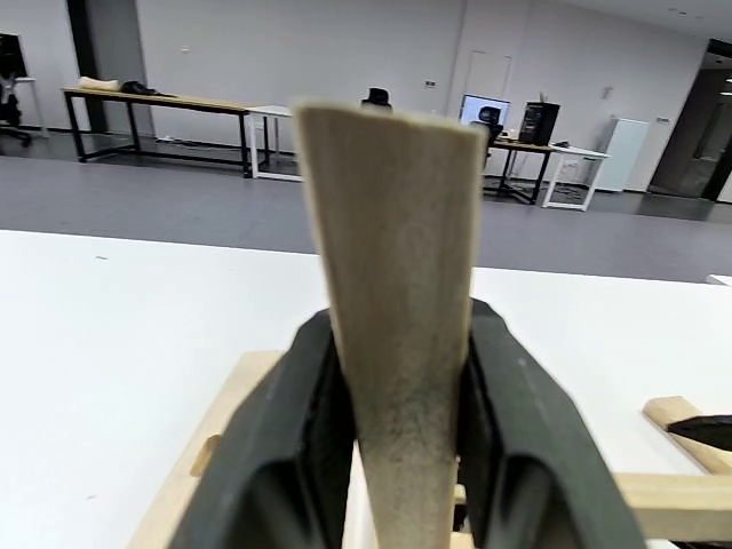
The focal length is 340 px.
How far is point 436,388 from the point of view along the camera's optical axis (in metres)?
0.065

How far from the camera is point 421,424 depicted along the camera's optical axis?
0.069 m

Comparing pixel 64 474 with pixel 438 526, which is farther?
pixel 64 474

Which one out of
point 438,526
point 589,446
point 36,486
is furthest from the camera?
point 36,486

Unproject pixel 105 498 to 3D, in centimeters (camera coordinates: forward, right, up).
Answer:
(21.3, -16.7, -12.7)

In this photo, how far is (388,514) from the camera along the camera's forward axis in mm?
83

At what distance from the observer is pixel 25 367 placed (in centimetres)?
28.9

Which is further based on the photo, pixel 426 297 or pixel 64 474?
pixel 64 474

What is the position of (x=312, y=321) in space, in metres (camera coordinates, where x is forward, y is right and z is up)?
(0.073, -0.013, -0.006)

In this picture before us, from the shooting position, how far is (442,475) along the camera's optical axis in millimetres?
75

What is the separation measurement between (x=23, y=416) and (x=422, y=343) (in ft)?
1.107

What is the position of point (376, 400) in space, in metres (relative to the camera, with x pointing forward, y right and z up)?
(0.067, 0.000, -0.021)

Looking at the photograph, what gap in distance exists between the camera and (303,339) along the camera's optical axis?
0.068 meters

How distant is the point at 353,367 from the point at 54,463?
0.281 metres

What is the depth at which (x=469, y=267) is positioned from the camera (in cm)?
5.8

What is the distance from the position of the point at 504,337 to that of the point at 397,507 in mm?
48

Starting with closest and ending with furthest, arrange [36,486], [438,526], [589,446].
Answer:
1. [589,446]
2. [438,526]
3. [36,486]

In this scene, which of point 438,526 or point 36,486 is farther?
point 36,486

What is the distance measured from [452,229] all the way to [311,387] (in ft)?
0.116

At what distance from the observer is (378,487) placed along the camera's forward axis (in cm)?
7.8

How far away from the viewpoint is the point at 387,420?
6.9 centimetres
